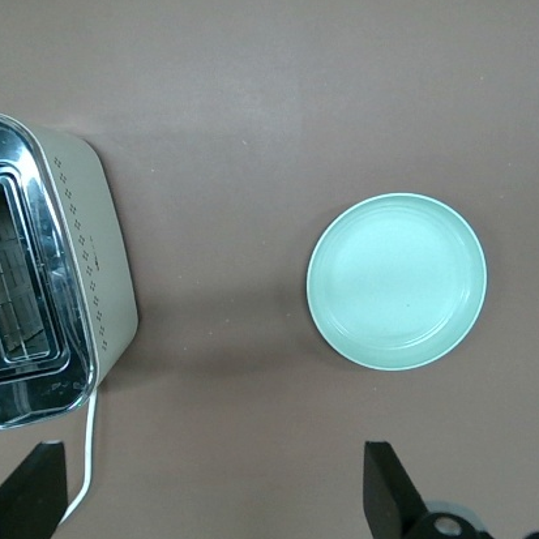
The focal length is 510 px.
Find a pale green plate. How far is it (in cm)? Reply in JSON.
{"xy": [396, 269], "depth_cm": 56.9}
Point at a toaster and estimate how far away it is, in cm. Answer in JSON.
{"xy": [18, 193], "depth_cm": 38.1}
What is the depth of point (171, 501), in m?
0.622
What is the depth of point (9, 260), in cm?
43.8
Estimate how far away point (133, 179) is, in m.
0.559
